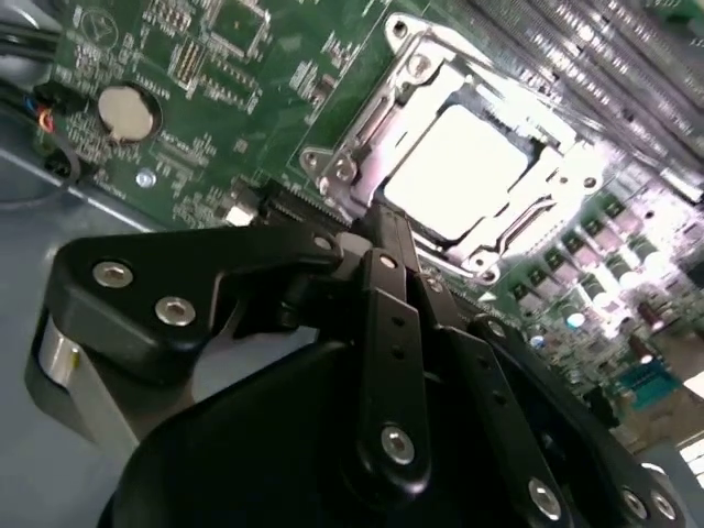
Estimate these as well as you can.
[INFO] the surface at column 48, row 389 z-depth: 8 cm.
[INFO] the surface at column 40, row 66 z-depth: 17 cm.
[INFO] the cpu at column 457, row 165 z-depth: 16 cm.
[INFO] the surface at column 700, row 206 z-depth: 17 cm.
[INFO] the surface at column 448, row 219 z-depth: 17 cm.
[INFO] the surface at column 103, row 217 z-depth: 18 cm.
